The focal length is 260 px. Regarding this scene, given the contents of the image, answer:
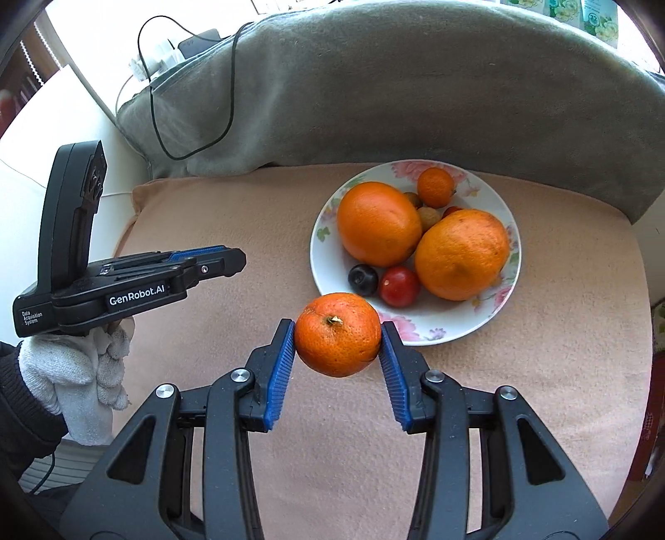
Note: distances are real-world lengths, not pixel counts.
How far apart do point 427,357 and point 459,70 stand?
0.227 m

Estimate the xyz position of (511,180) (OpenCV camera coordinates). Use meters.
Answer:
(0.188, -0.087, 0.215)

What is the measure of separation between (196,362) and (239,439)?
0.225m

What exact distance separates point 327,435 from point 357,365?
111 mm

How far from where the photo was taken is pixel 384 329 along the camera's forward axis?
0.112 m

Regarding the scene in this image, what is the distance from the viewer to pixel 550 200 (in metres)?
0.193

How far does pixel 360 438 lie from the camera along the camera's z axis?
159 mm

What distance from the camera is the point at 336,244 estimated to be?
0.228 meters

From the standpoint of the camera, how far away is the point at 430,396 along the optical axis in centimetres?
6.9

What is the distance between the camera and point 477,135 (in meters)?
0.190

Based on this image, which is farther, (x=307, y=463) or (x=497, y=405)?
(x=307, y=463)

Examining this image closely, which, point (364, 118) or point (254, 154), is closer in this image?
point (364, 118)

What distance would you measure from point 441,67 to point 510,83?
0.194 ft

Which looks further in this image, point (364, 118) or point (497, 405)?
point (364, 118)

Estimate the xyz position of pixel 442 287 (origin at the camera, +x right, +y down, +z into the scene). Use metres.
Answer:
(0.070, 0.016, 0.155)

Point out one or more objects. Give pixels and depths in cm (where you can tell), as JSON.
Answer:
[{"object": "small mandarin", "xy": [338, 335], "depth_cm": 10.3}, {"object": "red cherry tomato", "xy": [399, 285], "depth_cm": 18.1}, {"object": "dark cherry", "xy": [363, 279], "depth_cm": 19.3}, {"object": "black cable", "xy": [153, 116]}, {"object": "grey blanket", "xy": [374, 92], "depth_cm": 18.1}]

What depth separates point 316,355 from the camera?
0.103m

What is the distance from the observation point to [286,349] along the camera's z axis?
0.100 meters
